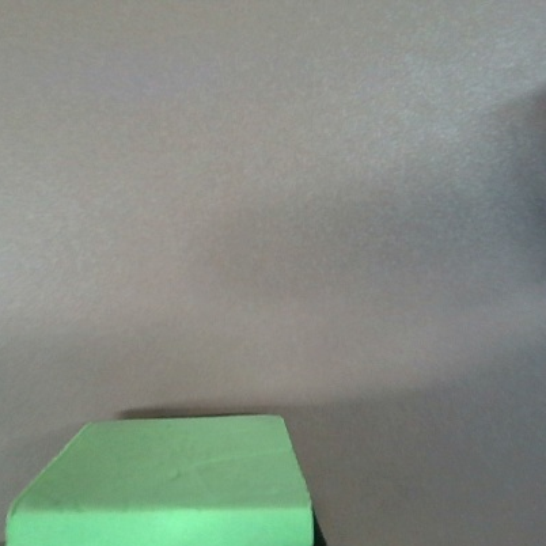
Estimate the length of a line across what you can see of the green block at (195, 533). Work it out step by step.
Physical size ≈ 6.0 cm
Edges: (7, 533), (313, 533)
Apparent size = 313 - 7 = 306 px
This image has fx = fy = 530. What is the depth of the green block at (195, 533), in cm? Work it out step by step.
Distance = focal length × physical size / apparent size = 530 × 6.0 / 306 = 10.4 cm
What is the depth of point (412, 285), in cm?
15.9
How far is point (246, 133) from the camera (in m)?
0.154
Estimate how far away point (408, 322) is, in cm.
16.1
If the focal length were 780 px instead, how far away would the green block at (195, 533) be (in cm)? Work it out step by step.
Distance = focal length × physical size / apparent size = 780 × 6.0 / 306 = 15.3 cm
